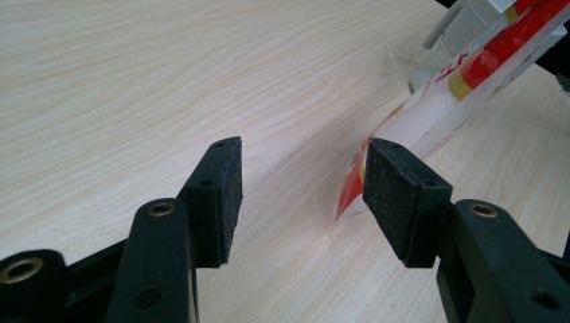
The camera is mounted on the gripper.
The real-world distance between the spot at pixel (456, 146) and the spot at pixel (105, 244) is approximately 33.0 cm.
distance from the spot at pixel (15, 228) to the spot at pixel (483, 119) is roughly 45.1 cm
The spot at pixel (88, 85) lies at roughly 24.2 cm from the camera.
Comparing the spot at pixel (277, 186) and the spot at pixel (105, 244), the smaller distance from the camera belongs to the spot at pixel (105, 244).
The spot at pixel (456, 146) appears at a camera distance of 31.2 cm.
